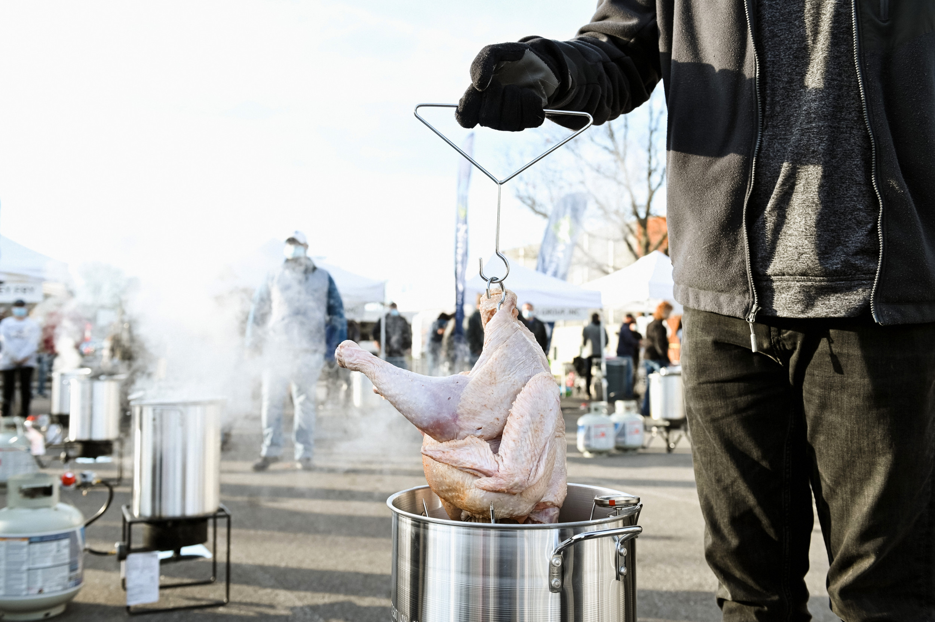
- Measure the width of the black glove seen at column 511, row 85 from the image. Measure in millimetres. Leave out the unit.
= 141
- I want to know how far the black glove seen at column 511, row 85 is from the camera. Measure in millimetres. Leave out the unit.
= 1294
